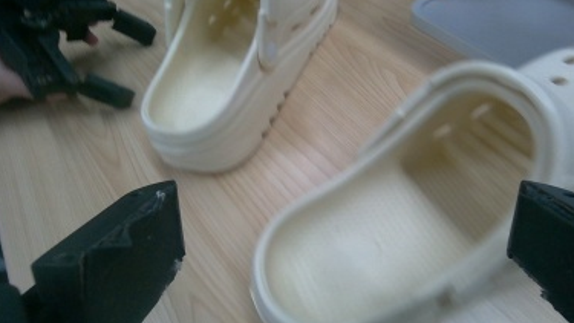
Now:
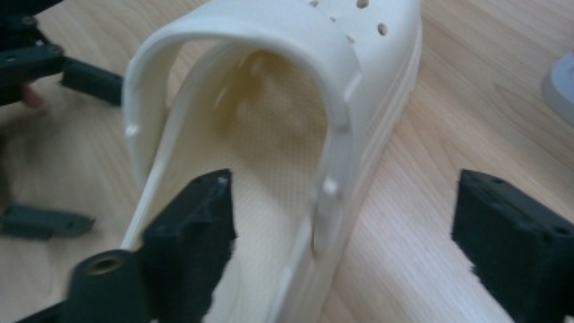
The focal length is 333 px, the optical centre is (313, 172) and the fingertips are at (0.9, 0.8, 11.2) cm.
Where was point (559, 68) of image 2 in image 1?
[416, 3]
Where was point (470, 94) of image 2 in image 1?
[367, 23]
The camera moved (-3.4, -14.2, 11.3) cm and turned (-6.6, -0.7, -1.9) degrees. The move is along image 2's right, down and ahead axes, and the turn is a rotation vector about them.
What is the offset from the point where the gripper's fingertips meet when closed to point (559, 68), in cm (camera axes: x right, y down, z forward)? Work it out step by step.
Match in image 1: (416, 3)
Lens distortion: small
Corrected for the turn = (416, 3) rotated by (6.6, 0.7, 1.9) degrees = (434, -45)
Shift in x = 434 - 559 = -125 px
Pixels from centre = 434 - 313 = 121 px
Depth = (focal length × move right - pixels from centre × move ahead) / shift = (333 × (-3.4) - 121 × 11.3) / (-125) = (-1132.2 - 1367.3) / (-125) = -2499.5 / (-125) = 20.0 cm
Right of the camera = (x - centre x) × depth / focal length = (559 - 313) × 20.0 / 333 = 14.8 cm
Down from the camera = (y - centre y) × depth / focal length = (68 - 172) × 20.0 / 333 = -6.2 cm
From the fingertips = (right, down, depth) - fingertips = (14.8, -6.2, 20.0) - (0.9, 0.8, 11.2) = (13.9, -7.0, 8.8) cm
Between the fingers? no
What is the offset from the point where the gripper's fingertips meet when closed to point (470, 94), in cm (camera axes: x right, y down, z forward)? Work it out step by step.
Match in image 1: (367, 23)
Lens distortion: small
Corrected for the turn = (367, 23) rotated by (6.6, 0.7, 1.9) degrees = (381, -24)
Shift in y = -24 - 94 = -118 px
Pixels from centre = -24 - 172 = -196 px
Depth = (focal length × move down - pixels from centre × move ahead) / shift = (333 × (-14.2) - (-196) × 11.3) / (-118) = (-4728.6 - (-2214.8)) / (-118) = -2513.8 / (-118) = 21.3 cm
Right of the camera = (x - centre x) × depth / focal length = (470 - 313) × 21.3 / 333 = 10.0 cm
Down from the camera = (y - centre y) × depth / focal length = (94 - 172) × 21.3 / 333 = -5.0 cm
From the fingertips = (right, down, depth) - fingertips = (10.0, -5.0, 21.3) - (0.9, 0.8, 11.2) = (9.1, -5.8, 10.1) cm
Between the fingers? no
